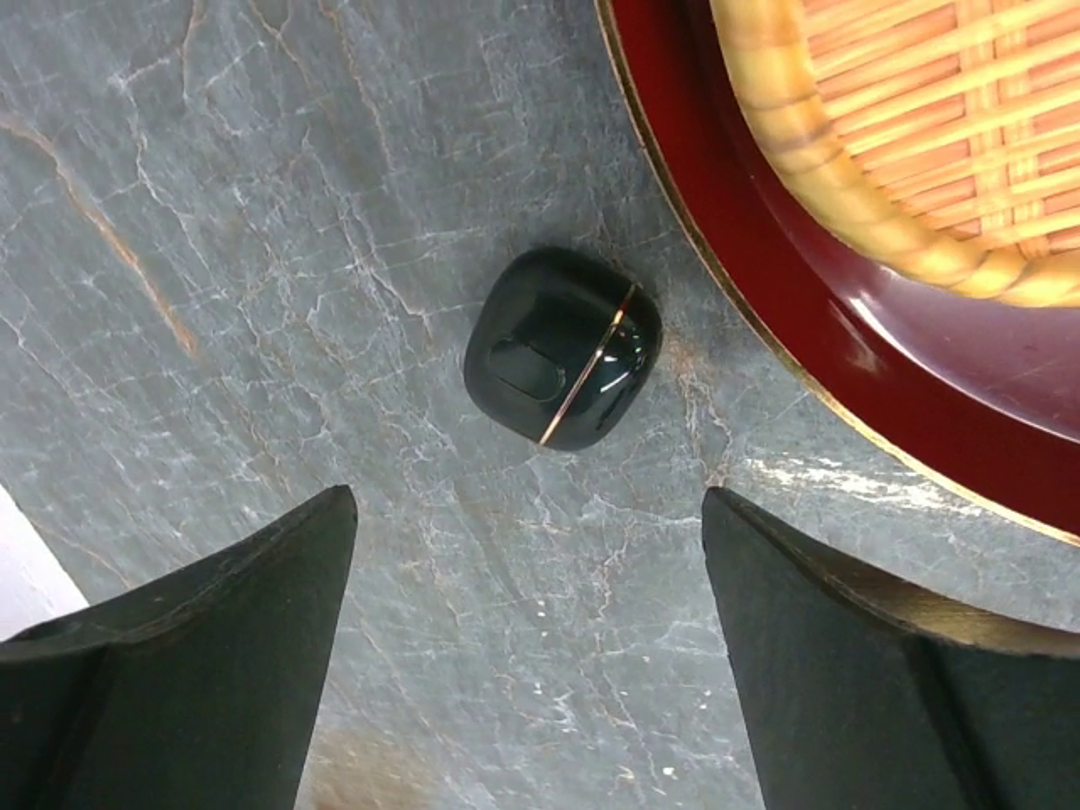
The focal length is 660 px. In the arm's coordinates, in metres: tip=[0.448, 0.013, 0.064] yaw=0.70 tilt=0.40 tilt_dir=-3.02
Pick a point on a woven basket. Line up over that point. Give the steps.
Woven basket: at (917, 122)
Spot straight below the gripper: (564, 426)
Offset right in the image ≈ 0.058 m
Offset up in the image ≈ 0.079 m
Image right, in the arm's axes = (cos(yaw), sin(yaw)) = (cos(0.70), sin(0.70)) = (0.765, 0.644)
Image up, in the arm's axes = (-sin(yaw), cos(yaw)) = (-0.644, 0.765)
Move = offset right × image right + offset up × image up = 0.058 × (0.765, 0.644) + 0.079 × (-0.644, 0.765) = (-0.007, 0.098) m
Goal = tip + move = (0.448, 0.013) + (-0.007, 0.098) = (0.441, 0.111) m
Distance to move = √((-0.007)² + 0.098²) = 0.098 m
Lined up before the move (within 0.02 m)? 0.098 ≥ 0.02, so no
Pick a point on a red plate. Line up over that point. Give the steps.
Red plate: at (962, 387)
Spot straight below the gripper: (564, 426)
Offset right in the image ≈ 0.089 m
Offset up in the image ≈ 0.019 m
Image right, in the arm's axes = (cos(yaw), sin(yaw)) = (cos(0.70), sin(0.70)) = (0.765, 0.644)
Image up, in the arm's axes = (-sin(yaw), cos(yaw)) = (-0.644, 0.765)
Move = offset right × image right + offset up × image up = 0.089 × (0.765, 0.644) + 0.019 × (-0.644, 0.765) = (0.056, 0.072) m
Goal = tip + move = (0.448, 0.013) + (0.056, 0.072) = (0.504, 0.085) m
Distance to move = √(0.056² + 0.072²) = 0.091 m
Lined up before the move (within 0.02 m)? 0.091 ≥ 0.02, so no
